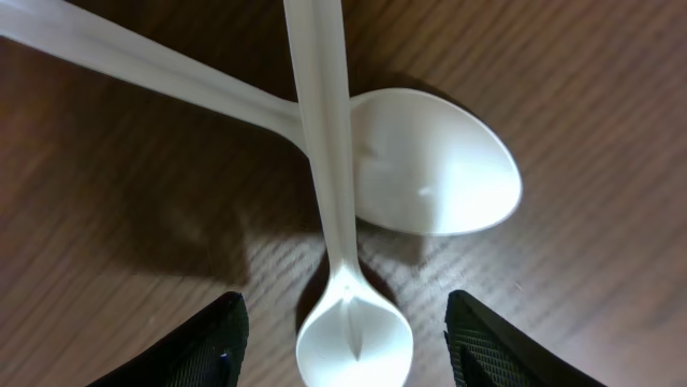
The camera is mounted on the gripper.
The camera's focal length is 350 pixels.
For the spoon at (354, 344), what's the left/right correction for the gripper? right: 0.5 cm
what's the forward distance to the spoon at (354, 344) from the fingertips along the approach axis 0.9 cm
Vertical misalignment, gripper frame, to the spoon at (354, 344): how much and which way? down: 1.9 cm
